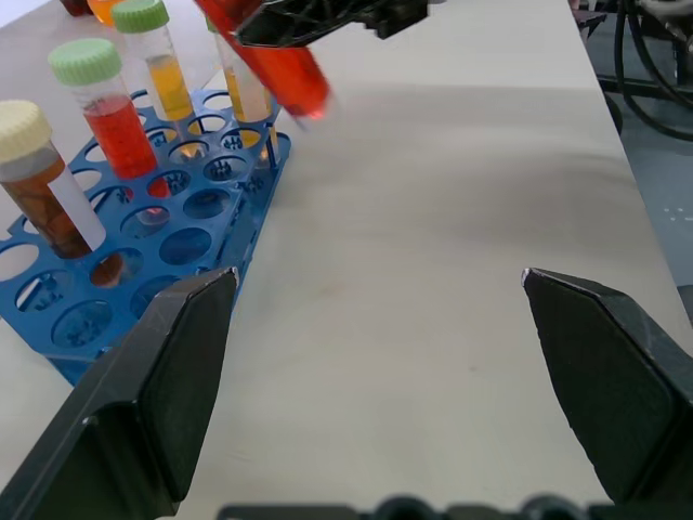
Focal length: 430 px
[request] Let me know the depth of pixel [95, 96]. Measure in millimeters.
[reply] It's about 235 millimeters away.
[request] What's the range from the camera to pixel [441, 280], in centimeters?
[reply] 25 centimeters or so.
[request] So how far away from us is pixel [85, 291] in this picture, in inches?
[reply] Around 8 inches.
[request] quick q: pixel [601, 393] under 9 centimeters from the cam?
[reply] yep
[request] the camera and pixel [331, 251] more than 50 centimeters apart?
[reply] nope
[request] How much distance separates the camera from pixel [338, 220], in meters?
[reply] Around 0.30 meters.
